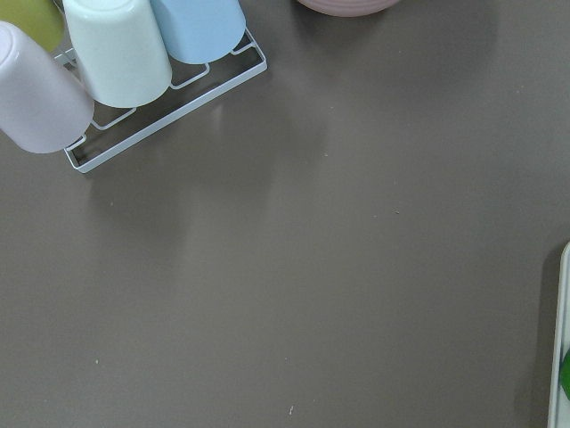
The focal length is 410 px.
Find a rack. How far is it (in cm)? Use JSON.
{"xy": [197, 85], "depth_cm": 44.3}
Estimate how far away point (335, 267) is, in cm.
39.6
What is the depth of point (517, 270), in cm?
38.4
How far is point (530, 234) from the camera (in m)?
0.390
